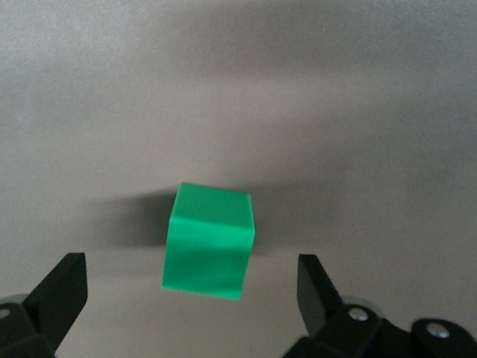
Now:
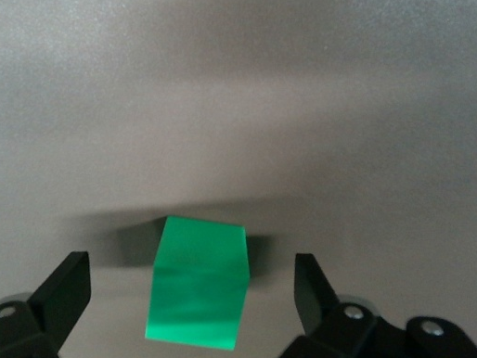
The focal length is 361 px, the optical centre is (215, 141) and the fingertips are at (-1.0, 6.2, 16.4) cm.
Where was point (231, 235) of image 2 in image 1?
[238, 199]
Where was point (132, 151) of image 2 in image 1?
[148, 140]
